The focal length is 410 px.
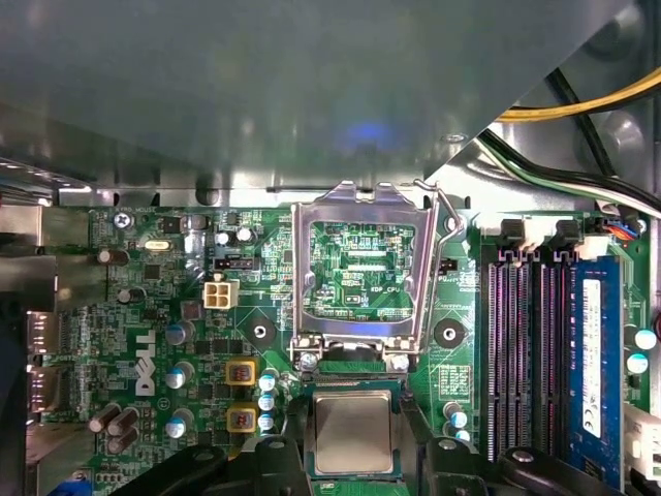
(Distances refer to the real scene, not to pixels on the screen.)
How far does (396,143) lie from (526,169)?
7.9 centimetres

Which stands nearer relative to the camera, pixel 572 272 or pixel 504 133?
pixel 572 272

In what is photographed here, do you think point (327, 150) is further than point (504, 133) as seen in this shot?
No

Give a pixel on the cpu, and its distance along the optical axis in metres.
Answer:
[353,435], 0.154 metres

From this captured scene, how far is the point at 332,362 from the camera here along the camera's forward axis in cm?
16.2

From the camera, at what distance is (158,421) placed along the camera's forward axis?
162 millimetres

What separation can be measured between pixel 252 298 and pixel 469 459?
0.095m

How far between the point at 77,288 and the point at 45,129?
0.237 ft

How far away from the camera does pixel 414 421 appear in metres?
0.135

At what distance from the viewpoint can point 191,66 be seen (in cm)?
6.2

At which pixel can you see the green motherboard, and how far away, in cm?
(156, 342), 16.3 cm

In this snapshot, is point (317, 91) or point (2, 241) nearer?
point (317, 91)

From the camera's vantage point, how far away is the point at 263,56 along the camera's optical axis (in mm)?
59

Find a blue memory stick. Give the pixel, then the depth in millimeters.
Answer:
[591,357], 141 millimeters

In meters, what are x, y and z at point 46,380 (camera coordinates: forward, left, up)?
(0.158, 0.111, -0.050)

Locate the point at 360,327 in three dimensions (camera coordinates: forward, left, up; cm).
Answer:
(15.7, -1.2, -2.8)

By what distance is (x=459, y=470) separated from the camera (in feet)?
0.324

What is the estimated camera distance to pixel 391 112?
3.16 inches

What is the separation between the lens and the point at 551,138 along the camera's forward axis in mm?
172

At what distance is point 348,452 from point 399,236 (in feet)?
0.279
